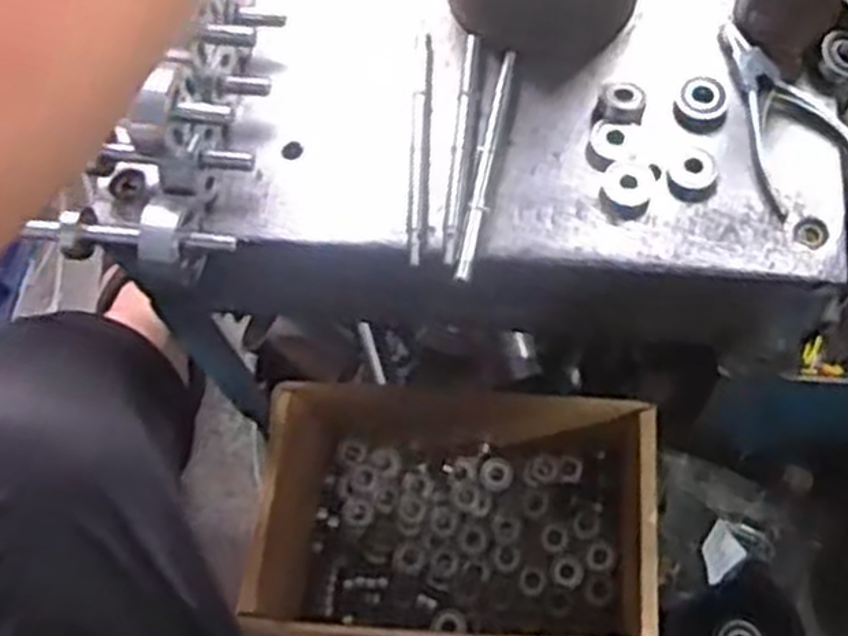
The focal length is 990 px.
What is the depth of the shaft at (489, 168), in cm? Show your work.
Endpoints: (514, 53), (462, 282)
Physical size: about 14.5 cm
Apparent size = sqrt((514 - 462)^2 + (282 - 53)^2) = 235 px
Depth = focal length * physical size / apparent size = 990 * 14.5 / 235 = 61.1 cm
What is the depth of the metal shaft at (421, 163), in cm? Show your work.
Endpoints: (423, 35), (416, 266)
Physical size: about 14.4 cm
Apparent size = sqrt((423 - 416)^2 + (266 - 35)^2) = 231 px
Depth = focal length * physical size / apparent size = 990 * 14.4 / 231 = 61.7 cm
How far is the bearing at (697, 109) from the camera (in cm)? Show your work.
Endpoints: (700, 76), (700, 134)
Physical size: about 3.7 cm
Apparent size = 134 - 76 = 58 px
Depth = focal length * physical size / apparent size = 990 * 3.7 / 58 = 63.2 cm
